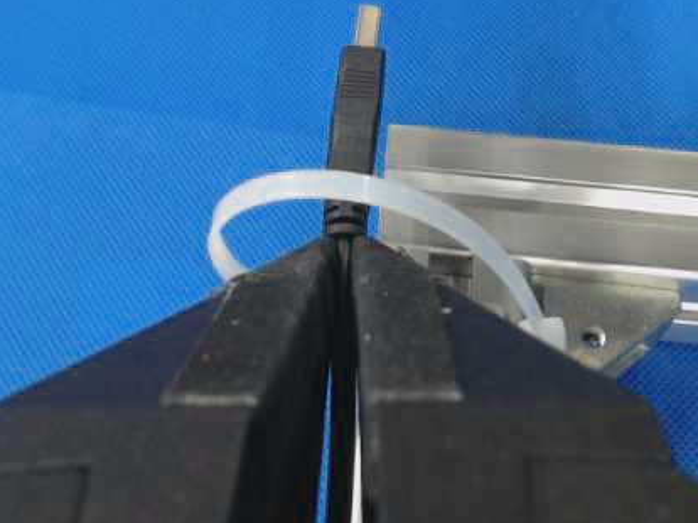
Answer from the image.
Can you see whether the point at (570, 506) or the point at (626, 73) is farther from the camera?
[A] the point at (626, 73) [B] the point at (570, 506)
-> A
From this vantage point, how far off is the point at (22, 91)?
[A] 84 millimetres [B] 48 millimetres [C] 147 millimetres [D] 256 millimetres
-> D
If I'm looking through this camera, how far away is the point at (48, 479)?
[A] 37 millimetres [B] 74 millimetres
-> B
does the camera sit more than 300 millimetres from the point at (410, 204)
[A] No [B] Yes
-> A
what depth is the point at (58, 260) at
[A] 234 millimetres [B] 457 millimetres
-> A
Find the distance between the point at (570, 506) and the point at (22, 91).
[A] 451 millimetres [B] 212 millimetres
-> B
